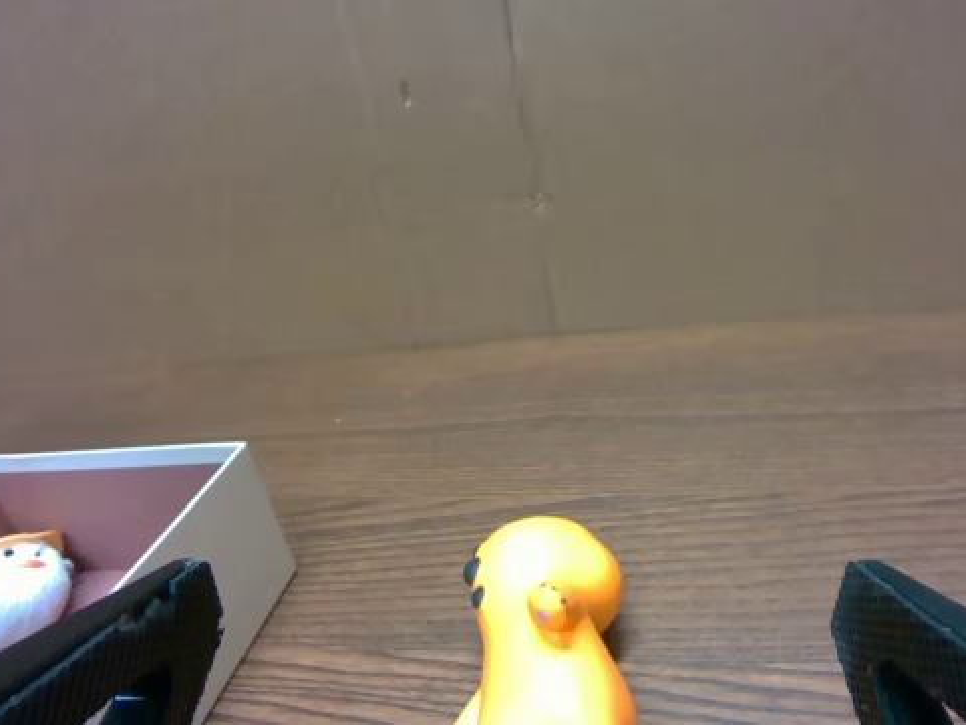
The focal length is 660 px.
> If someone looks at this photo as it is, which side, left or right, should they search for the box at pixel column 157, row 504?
left
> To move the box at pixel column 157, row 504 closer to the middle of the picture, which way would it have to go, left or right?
right
